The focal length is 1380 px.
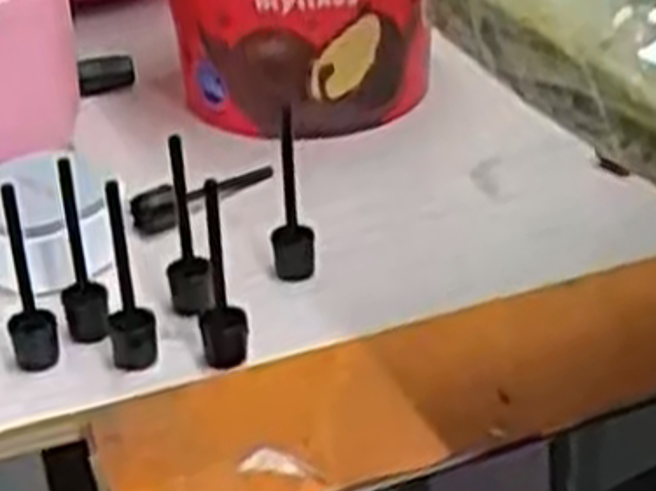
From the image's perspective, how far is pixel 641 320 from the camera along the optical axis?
17.05 inches

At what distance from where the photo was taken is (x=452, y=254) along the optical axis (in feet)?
1.747

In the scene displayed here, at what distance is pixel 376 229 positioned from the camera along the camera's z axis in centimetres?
52.3

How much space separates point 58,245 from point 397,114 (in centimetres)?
16.8

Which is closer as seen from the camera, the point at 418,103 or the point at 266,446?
the point at 266,446

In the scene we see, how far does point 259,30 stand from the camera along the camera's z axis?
21.47 inches

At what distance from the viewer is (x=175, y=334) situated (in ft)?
1.485

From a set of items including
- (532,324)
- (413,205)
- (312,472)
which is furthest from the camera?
(413,205)

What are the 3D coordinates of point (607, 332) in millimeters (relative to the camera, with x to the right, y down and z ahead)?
(88, 27, 431)

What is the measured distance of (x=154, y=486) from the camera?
15.36 inches

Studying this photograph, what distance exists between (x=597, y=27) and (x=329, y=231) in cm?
21.8

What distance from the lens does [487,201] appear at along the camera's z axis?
532 millimetres

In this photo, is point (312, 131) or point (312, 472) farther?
point (312, 131)

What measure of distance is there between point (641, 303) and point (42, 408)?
191 millimetres

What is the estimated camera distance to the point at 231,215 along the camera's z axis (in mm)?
513

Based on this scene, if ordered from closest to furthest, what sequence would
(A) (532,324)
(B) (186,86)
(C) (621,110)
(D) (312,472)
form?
(C) (621,110), (D) (312,472), (A) (532,324), (B) (186,86)

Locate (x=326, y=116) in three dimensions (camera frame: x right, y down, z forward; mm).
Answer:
(-1, -54, 571)

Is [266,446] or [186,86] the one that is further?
[186,86]

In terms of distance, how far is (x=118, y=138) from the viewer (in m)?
0.645

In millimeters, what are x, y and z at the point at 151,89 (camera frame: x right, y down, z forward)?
(-81, -71, 637)

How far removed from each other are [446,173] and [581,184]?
5.3 centimetres

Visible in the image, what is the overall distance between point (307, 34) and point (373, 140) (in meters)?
0.056

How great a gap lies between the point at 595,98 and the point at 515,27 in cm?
3.7
